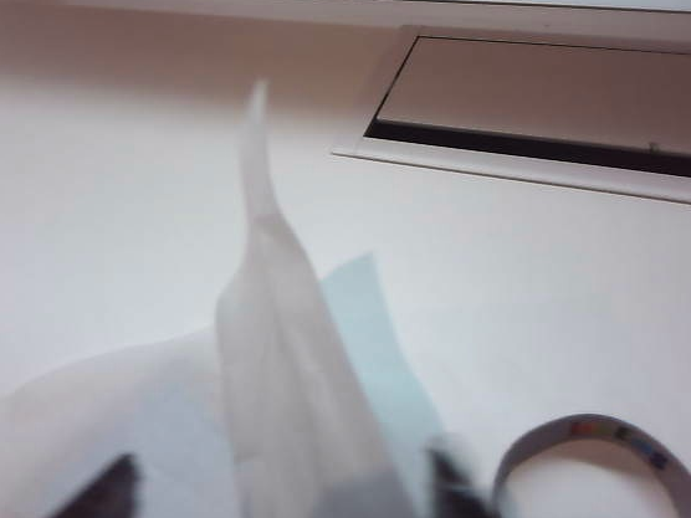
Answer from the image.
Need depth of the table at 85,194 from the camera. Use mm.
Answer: 257 mm.
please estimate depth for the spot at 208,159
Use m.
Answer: 0.264 m.
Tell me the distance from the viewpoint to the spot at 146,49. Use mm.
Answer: 345 mm.
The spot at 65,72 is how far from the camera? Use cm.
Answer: 33.5 cm.
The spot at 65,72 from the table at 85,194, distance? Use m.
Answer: 0.124 m.
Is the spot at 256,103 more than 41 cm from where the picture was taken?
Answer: No.
